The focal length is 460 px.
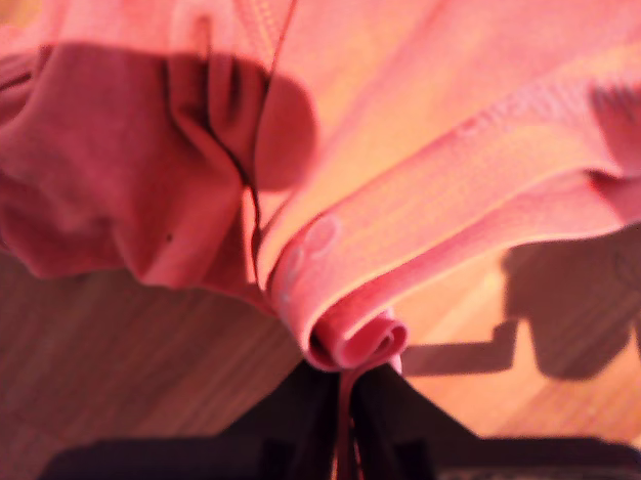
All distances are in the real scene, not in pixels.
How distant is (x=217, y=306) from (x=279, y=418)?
57mm

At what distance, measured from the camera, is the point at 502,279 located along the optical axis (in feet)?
0.45

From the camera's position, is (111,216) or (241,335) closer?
(111,216)

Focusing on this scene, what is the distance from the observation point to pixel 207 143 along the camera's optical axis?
10.9cm

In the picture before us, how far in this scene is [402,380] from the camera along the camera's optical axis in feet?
0.33

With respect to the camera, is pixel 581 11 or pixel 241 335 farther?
pixel 241 335

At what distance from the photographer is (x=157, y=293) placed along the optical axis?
133 mm

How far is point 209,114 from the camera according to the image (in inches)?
4.20

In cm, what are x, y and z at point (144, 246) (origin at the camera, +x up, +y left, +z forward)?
(-0.2, 4.2, 11.4)

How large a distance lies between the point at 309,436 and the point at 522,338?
0.297ft

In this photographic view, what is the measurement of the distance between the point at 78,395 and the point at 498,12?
0.16 meters

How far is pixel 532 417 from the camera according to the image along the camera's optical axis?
157 mm

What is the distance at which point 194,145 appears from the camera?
4.30 inches

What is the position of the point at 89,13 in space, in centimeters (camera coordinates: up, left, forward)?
(4.8, 4.9, 10.0)

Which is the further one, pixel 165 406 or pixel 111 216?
pixel 165 406

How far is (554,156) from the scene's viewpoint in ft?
0.34

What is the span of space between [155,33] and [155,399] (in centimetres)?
10.7
